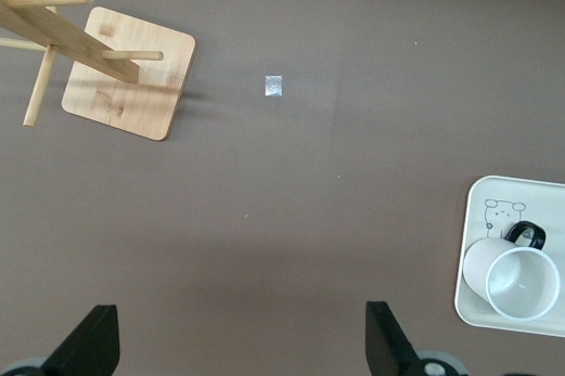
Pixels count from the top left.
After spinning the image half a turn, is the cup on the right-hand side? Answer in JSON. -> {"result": "no"}
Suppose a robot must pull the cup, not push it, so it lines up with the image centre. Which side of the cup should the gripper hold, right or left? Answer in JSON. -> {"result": "left"}
